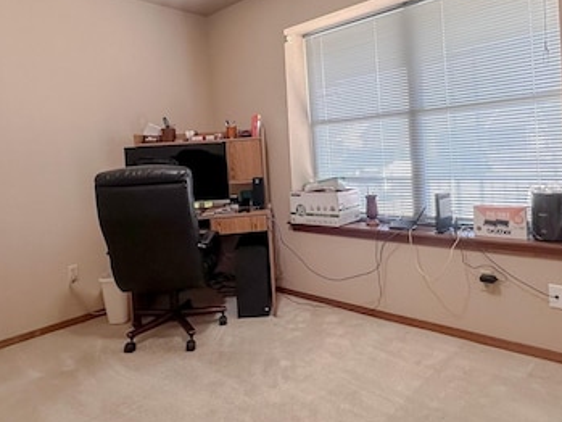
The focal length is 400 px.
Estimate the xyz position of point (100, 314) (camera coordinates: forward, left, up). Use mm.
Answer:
(3269, 1396, -772)

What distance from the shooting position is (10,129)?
2.74m

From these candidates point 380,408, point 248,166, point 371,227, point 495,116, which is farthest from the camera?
point 248,166

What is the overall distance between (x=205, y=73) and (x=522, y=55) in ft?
9.04

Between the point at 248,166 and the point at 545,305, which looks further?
the point at 248,166

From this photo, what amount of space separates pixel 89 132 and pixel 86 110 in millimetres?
177

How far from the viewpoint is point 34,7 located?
8.99ft

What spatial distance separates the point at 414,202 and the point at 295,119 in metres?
1.17

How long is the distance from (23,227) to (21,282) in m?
0.38

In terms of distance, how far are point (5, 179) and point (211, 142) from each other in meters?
1.44

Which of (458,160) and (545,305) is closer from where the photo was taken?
(545,305)

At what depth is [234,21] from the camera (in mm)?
3489

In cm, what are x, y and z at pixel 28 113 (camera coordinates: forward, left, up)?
(280, 179, 71)

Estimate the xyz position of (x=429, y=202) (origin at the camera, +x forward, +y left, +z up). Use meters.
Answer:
(2.76, -1.04, 0.08)

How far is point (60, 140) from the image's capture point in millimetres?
2982

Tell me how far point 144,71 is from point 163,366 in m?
2.36

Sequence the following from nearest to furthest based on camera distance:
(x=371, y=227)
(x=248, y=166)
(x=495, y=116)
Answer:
(x=495, y=116) → (x=371, y=227) → (x=248, y=166)

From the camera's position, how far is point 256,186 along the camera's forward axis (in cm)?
331

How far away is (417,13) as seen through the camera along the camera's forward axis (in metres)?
2.53

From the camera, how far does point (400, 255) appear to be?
267 centimetres

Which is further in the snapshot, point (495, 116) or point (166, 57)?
point (166, 57)

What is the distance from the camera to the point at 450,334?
251 cm

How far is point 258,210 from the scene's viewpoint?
324 centimetres
